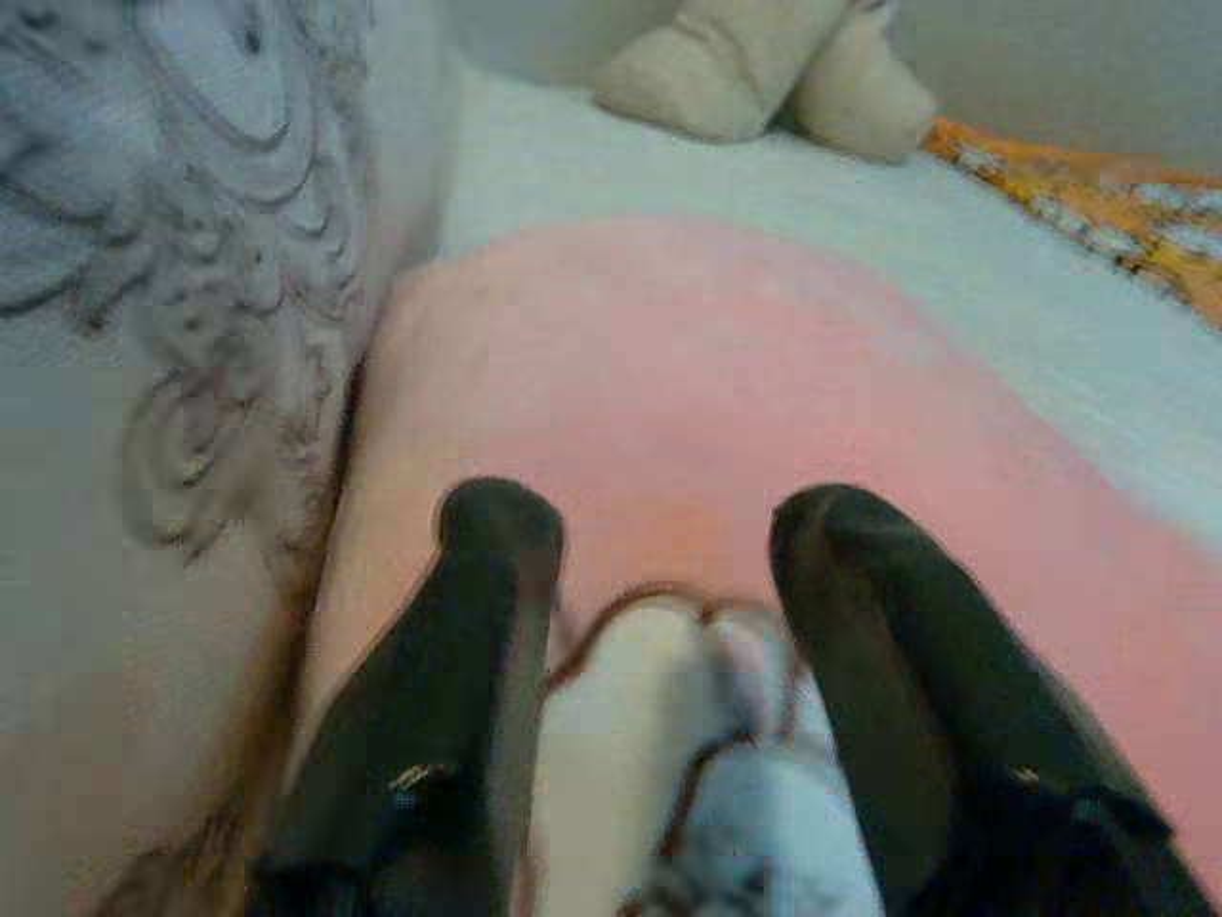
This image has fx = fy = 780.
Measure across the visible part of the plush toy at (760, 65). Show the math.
Physical size: about 40.9 cm
Opposite edges: (626, 49), (920, 84)
Size in pixels = sqrt((920 - 626)^2 + (84 - 49)^2) = 296 px
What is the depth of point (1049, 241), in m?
0.928
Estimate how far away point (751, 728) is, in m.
0.134
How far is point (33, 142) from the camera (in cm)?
9.1
